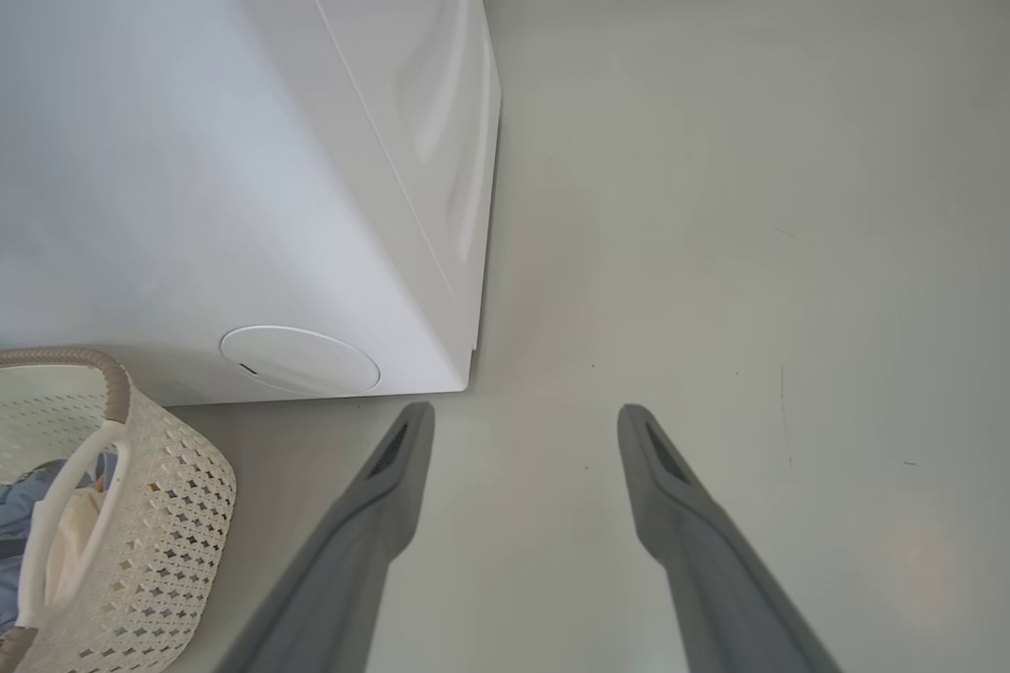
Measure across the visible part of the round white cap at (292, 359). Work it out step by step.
Real span ≈ 10.6 cm
Edge pixels: (220, 346), (379, 375)
Span in pixels = √((379 - 220)² + (375 - 346)²) = 162 px
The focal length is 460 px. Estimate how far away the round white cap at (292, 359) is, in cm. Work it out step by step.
Distance = focal length × real span / span in pixels = 460 × 10.6 / 162 = 30.1 cm
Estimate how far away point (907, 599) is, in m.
0.26
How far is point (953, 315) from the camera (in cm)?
33.2
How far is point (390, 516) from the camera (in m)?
0.07
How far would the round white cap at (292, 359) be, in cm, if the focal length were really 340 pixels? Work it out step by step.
Distance = focal length × real span / span in pixels = 340 × 10.6 / 162 = 22.2 cm
